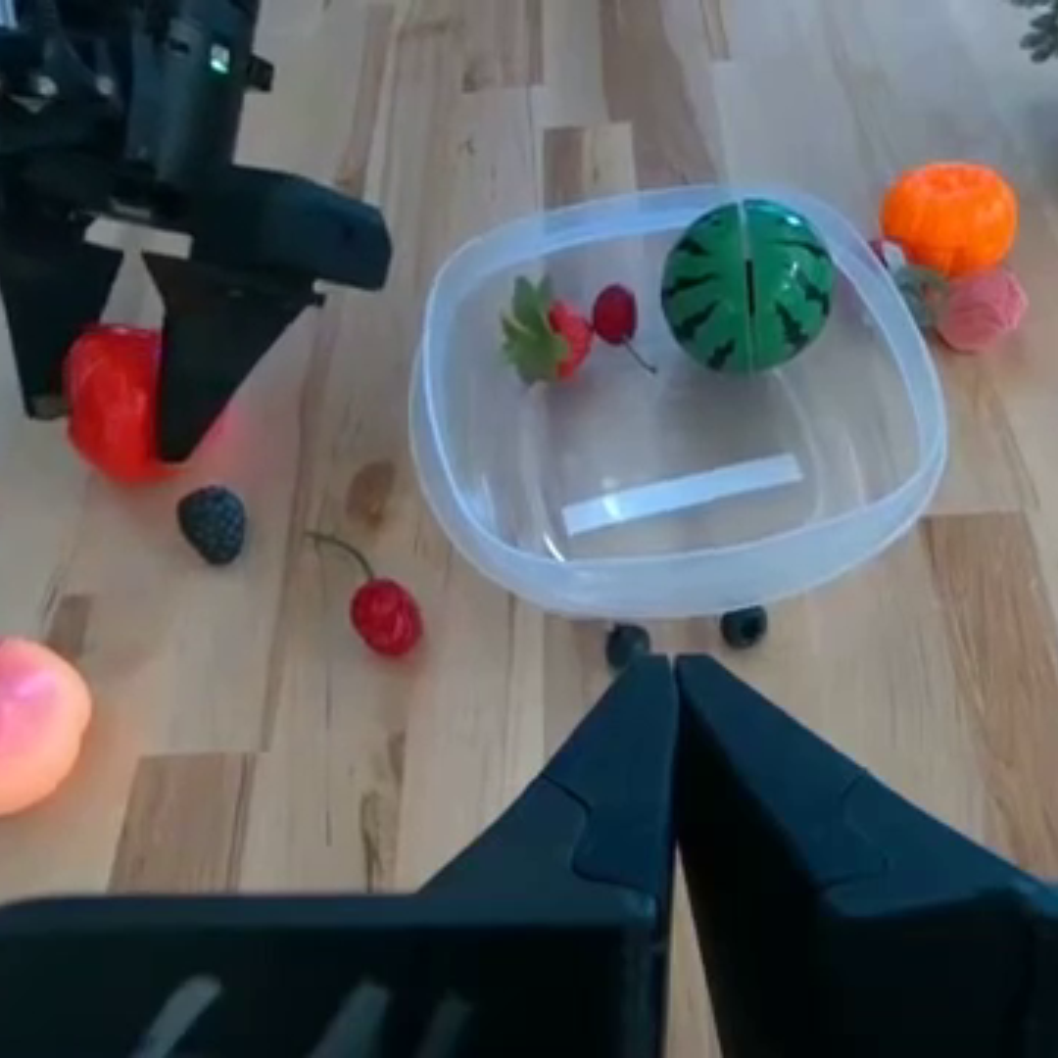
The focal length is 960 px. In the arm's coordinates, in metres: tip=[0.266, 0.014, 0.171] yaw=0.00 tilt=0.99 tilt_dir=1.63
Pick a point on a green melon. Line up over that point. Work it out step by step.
Green melon: at (753, 280)
Where the gripper would land: (688, 999)
Offset right in the picture: about 0.035 m
Offset up in the picture: about 0.218 m
Picture right, in the arm's axes = (cos(yaw), sin(yaw)) = (cos(0.00), sin(0.00)) = (1.000, 0.000)
Picture up, in the arm's axes = (-sin(yaw), cos(yaw)) = (0.000, 1.000)
Move = offset right * picture right + offset up * picture up = 0.035 * (1.000, 0.000) + 0.218 * (0.000, 1.000) = (0.035, 0.218) m
New position = tip + move = (0.266, 0.014) + (0.035, 0.218) = (0.301, 0.232) m
Distance to move = sqrt(0.035^2 + 0.218^2) = 0.221 m
Lined up before the move (within 0.02 m)? 0.221 >= 0.02, so no
